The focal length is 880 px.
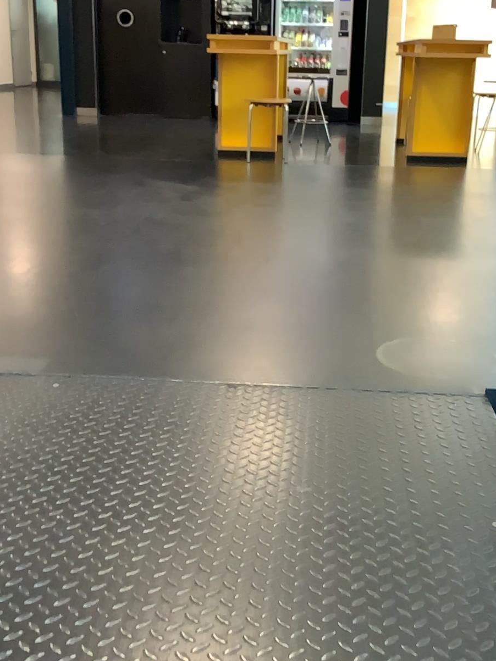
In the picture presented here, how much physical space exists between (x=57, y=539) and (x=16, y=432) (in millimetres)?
478

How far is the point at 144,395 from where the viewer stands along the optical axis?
2.17 metres

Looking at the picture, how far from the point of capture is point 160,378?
7.46ft

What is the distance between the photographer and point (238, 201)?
470cm

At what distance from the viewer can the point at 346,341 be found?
2571 mm

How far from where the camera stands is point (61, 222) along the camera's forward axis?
13.5 feet

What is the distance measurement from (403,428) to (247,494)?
47 cm

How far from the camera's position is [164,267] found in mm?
3349

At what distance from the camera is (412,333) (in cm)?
264

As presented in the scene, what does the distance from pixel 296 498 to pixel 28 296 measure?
5.13ft

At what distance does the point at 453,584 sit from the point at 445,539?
132mm

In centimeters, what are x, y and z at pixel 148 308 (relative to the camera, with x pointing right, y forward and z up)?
(-32, 285, 7)

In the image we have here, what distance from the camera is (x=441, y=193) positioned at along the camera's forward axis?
16.2 ft

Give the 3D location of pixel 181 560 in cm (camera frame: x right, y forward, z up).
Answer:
(-11, 148, -38)

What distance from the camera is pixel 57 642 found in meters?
1.28

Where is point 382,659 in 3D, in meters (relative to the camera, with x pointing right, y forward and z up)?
(0.19, 1.25, -0.46)
